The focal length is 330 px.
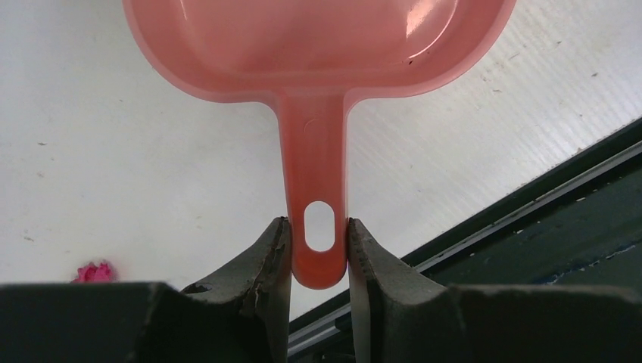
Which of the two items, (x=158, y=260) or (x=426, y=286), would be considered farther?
(x=158, y=260)

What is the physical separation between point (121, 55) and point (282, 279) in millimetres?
190

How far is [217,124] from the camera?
221 millimetres

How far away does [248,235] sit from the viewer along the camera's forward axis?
28.0cm

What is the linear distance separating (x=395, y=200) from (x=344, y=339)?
19.1 centimetres

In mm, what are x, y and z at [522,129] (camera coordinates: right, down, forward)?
(116, -35, 200)

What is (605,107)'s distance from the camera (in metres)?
0.19

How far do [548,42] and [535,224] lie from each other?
0.13m

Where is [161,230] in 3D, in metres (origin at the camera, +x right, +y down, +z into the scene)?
(-0.151, 0.038, 0.288)

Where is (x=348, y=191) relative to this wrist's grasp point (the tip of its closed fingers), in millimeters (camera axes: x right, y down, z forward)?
(14, -15, 91)

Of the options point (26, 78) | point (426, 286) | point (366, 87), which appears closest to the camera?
point (426, 286)

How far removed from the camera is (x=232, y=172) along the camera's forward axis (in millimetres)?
243

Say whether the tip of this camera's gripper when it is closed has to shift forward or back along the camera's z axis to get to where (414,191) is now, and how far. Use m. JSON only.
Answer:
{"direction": "forward", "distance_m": 0.086}

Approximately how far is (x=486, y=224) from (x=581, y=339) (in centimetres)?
24.0

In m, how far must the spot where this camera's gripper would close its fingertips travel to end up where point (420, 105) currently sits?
0.10

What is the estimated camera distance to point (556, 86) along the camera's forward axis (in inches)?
7.23

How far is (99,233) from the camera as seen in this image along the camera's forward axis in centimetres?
30.1

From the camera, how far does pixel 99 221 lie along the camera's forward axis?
291 millimetres

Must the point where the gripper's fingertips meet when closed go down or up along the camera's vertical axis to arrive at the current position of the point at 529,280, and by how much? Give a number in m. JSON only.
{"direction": "down", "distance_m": 0.059}

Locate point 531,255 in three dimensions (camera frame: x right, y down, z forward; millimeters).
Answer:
(158, 54, 262)

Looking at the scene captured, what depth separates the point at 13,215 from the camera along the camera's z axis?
30.0 cm

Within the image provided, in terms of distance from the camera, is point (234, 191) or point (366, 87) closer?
point (366, 87)

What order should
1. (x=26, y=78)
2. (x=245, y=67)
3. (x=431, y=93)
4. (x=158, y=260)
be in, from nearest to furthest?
(x=245, y=67)
(x=431, y=93)
(x=26, y=78)
(x=158, y=260)

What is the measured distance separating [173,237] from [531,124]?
0.29 meters

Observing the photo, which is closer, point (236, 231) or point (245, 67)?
point (245, 67)

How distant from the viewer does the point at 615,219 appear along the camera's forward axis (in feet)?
0.77

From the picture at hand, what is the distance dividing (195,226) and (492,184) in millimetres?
236
